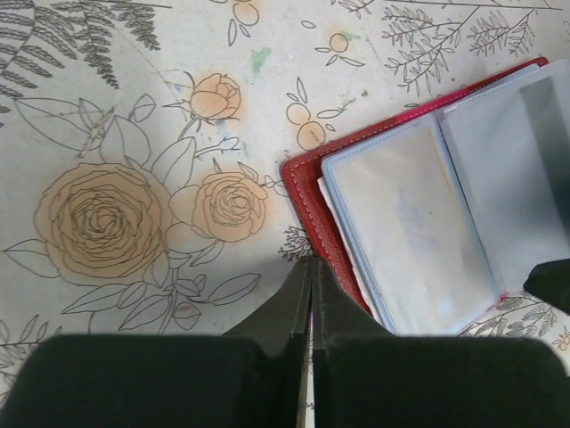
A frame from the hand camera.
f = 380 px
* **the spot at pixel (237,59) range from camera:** 14.5 cm
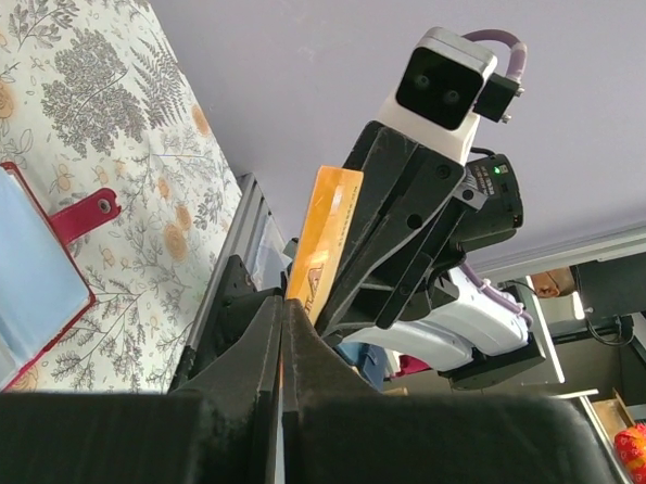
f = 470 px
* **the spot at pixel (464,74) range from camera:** 24.9 cm
